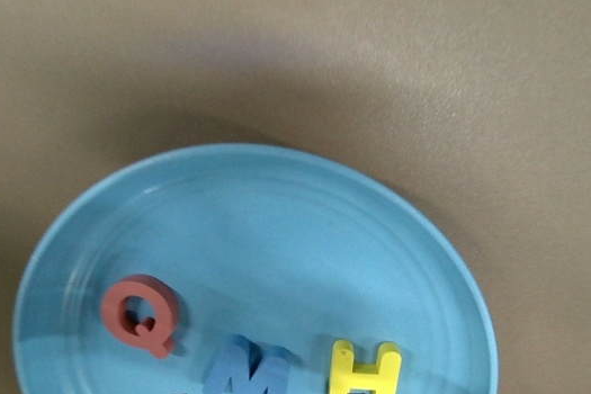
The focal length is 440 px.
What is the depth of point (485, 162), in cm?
16.5
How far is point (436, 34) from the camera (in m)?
0.152
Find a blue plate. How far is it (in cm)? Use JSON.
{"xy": [271, 217], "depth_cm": 17.3}
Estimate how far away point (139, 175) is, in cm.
15.3
